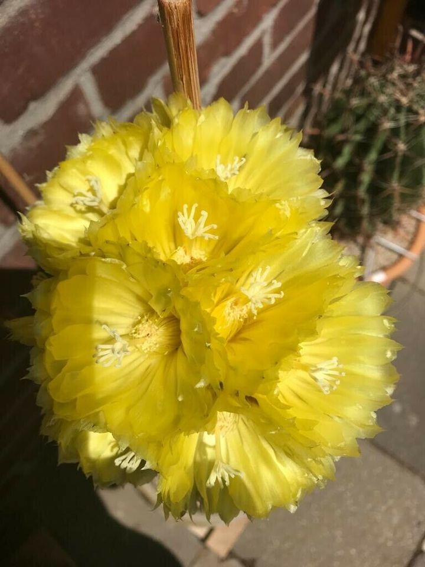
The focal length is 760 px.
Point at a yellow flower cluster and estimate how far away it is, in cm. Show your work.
Position in the image: (202, 313)
Edges: (131, 124), (273, 505)
Size in pixels = √((273 − 131)² + (505 − 124)²) = 407 px
Physical size ≈ 15.0 cm
Distance from the camera = focal length × physical size ÷ size in pixels = 760 × 15.0 ÷ 407 = 28.0 cm
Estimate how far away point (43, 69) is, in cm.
34.5
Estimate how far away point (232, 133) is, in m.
0.294
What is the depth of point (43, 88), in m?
0.353
